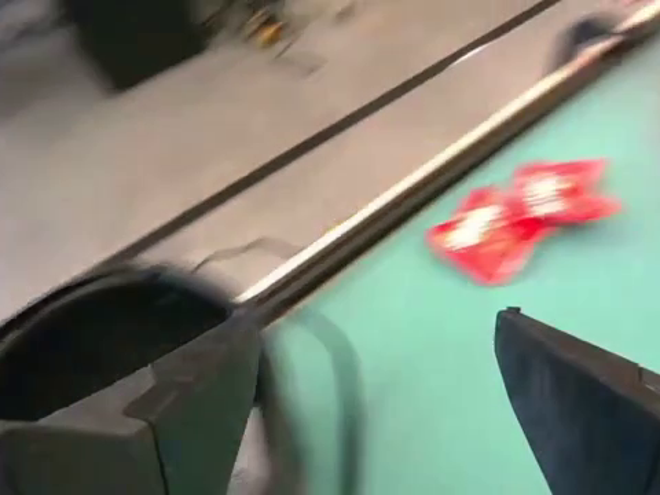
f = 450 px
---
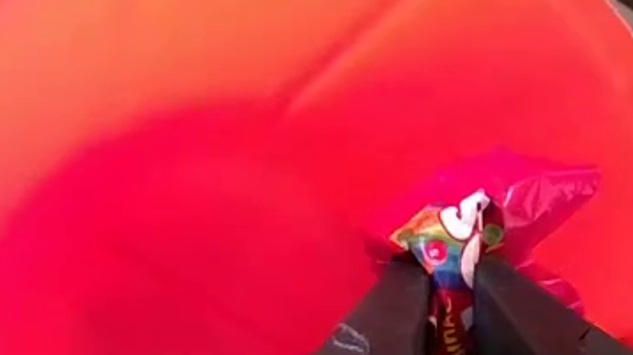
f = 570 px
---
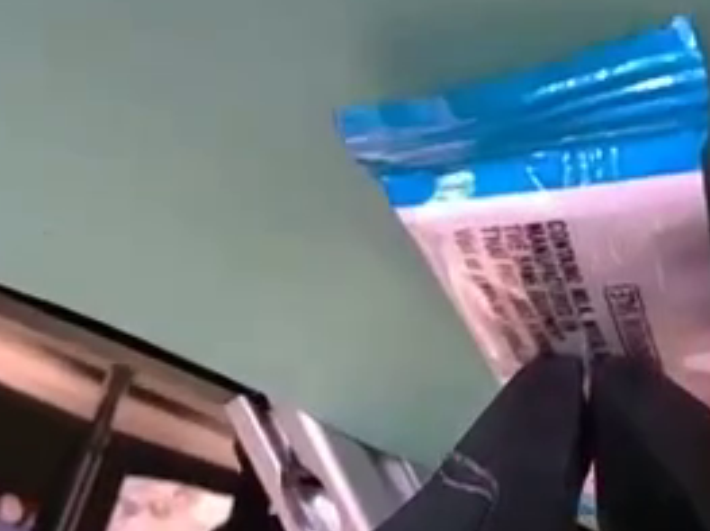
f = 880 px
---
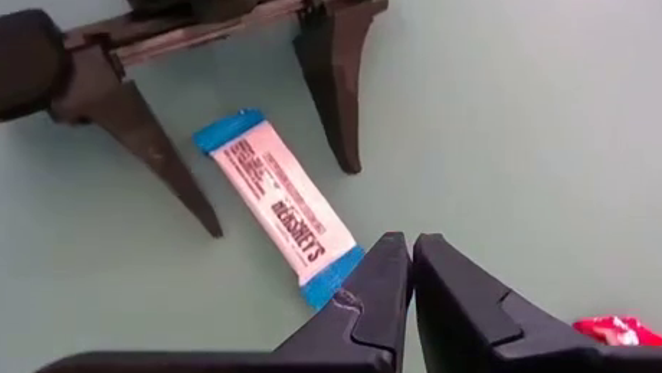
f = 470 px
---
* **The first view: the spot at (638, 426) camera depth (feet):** 0.2
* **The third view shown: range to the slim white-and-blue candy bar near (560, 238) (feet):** 0.3
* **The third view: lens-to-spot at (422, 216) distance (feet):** 0.3
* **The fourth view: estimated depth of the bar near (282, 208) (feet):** 0.7
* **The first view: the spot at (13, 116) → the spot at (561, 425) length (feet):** 9.6
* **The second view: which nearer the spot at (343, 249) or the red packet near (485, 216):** red packet near (485, 216)
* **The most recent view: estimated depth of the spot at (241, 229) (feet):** 0.7
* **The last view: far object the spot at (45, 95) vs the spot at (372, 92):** spot at (372, 92)
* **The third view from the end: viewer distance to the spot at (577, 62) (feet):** 0.4
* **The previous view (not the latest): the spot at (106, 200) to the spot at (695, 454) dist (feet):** 0.2
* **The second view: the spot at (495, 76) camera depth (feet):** 0.4
